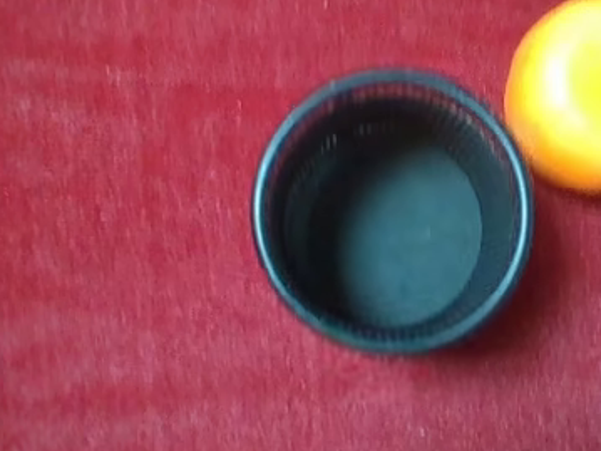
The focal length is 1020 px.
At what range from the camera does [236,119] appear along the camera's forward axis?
16.70 inches

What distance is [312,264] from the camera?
410 millimetres

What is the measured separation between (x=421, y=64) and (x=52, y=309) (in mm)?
182

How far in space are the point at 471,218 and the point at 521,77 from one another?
0.208ft

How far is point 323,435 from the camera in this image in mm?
415

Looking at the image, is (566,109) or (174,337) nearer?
(566,109)

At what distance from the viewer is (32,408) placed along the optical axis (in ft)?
1.378

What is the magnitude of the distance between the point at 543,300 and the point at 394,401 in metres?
0.073

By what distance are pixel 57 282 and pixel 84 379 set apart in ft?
0.134

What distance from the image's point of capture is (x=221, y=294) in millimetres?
420

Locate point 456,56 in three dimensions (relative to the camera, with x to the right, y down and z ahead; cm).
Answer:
(6.5, -7.1, 42.2)

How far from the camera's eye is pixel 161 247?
1.385 feet

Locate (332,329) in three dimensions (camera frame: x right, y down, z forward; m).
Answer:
(0.010, 0.032, 0.321)

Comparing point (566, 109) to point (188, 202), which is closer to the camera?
point (566, 109)

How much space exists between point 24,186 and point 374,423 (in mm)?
173

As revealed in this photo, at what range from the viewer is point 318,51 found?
425 millimetres

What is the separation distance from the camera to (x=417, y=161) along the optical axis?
40.9cm

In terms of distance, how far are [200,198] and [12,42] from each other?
0.341 ft

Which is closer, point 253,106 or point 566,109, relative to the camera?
point 566,109

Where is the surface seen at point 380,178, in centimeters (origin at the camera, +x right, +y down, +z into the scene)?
(3.3, -1.9, 41.0)

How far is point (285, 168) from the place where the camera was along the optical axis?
34.5 centimetres
